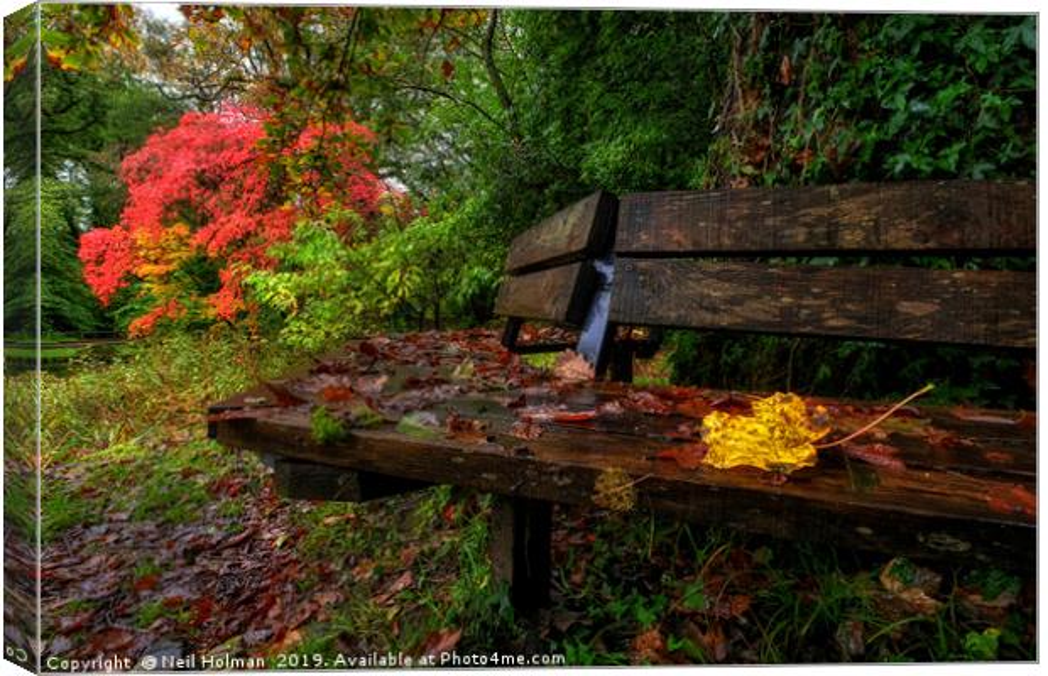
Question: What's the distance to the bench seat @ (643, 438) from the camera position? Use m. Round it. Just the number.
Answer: 0.90

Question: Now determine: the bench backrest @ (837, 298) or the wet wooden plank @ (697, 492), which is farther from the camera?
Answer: bench backrest

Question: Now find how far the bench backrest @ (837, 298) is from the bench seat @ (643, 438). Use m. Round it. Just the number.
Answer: 0.48

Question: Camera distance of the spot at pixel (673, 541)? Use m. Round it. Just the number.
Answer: 1.31

